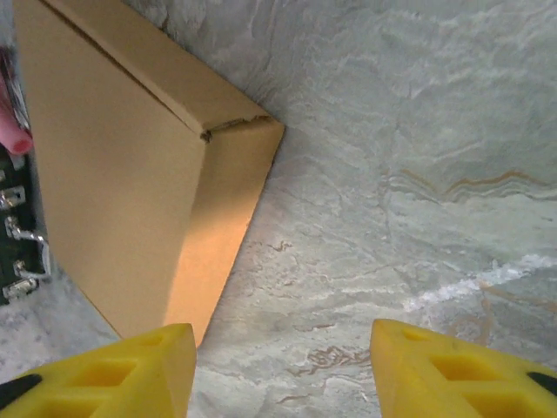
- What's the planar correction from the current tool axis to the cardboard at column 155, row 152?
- Left by 0.051 metres; up by 0.034 metres
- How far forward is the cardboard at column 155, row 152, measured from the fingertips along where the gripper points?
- 0.066 metres
